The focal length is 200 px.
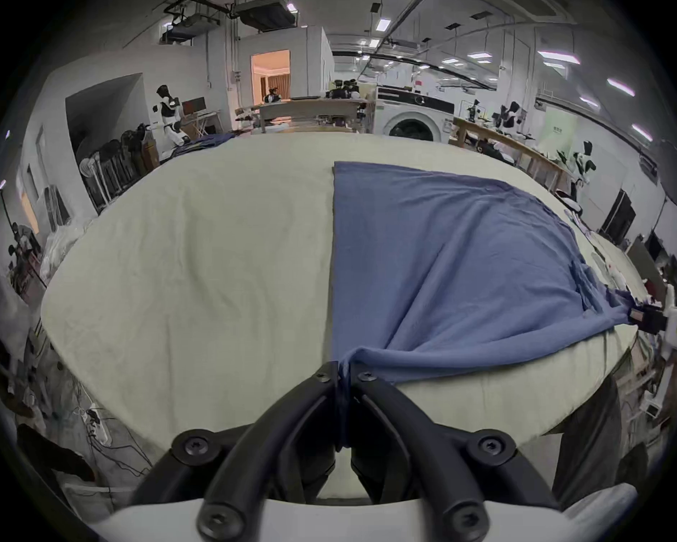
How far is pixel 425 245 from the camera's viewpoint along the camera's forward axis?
212 mm

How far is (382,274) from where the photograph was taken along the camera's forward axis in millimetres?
183

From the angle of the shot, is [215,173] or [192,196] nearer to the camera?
[192,196]

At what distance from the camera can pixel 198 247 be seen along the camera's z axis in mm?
225

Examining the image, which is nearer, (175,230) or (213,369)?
(213,369)

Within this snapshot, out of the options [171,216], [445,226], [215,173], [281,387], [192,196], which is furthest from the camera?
[215,173]

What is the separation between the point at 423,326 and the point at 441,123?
158.8 cm

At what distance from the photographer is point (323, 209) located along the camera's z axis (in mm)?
287

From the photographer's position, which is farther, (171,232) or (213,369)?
(171,232)

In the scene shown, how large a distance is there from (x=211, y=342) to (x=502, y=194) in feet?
1.99

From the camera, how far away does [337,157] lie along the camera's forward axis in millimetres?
488

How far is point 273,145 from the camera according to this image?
0.60 metres

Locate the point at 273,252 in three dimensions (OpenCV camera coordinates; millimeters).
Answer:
(-73, -20, 222)

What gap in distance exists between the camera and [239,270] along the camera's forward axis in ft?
0.66

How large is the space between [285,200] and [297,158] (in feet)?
0.82

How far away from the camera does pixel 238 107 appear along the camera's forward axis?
407.6 centimetres

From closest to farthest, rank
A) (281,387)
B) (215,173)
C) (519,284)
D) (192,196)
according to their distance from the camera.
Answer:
1. (281,387)
2. (519,284)
3. (192,196)
4. (215,173)

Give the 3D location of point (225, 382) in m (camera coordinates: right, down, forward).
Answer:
(-0.088, 0.086, 0.128)

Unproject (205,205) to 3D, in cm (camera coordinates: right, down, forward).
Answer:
(-23.4, -11.6, 30.0)

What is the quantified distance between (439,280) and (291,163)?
434 millimetres

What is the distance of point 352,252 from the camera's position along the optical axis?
0.20m

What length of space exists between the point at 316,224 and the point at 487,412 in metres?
0.28

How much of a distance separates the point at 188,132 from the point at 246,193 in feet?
14.93
